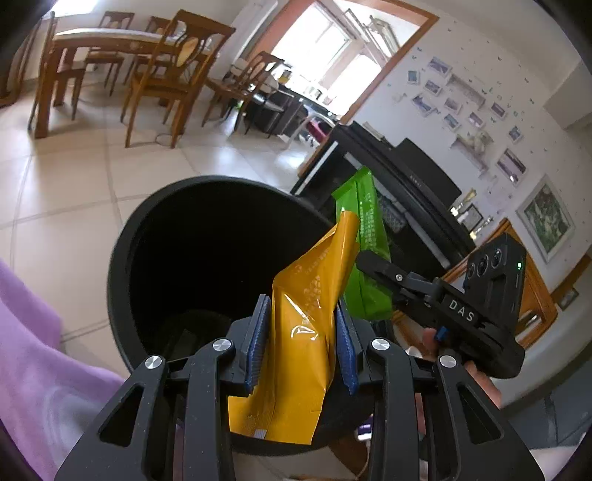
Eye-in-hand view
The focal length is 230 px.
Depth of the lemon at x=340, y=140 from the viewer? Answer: no lemon in view
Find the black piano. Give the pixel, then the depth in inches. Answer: x=399, y=185, 56 inches
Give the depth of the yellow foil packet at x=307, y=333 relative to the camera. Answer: 4 inches
